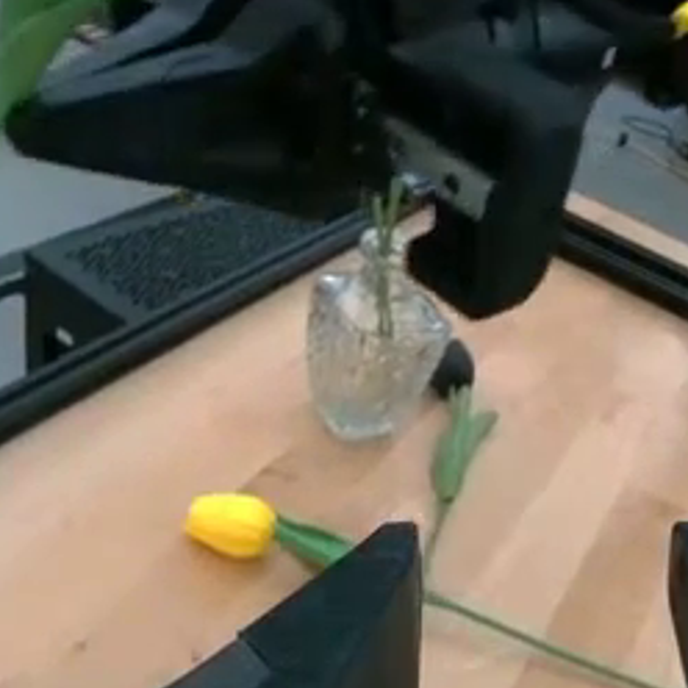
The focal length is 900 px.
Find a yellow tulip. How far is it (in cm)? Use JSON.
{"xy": [231, 520], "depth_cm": 45.8}
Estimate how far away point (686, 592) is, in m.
0.100
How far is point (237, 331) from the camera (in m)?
0.630
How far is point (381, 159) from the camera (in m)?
0.238
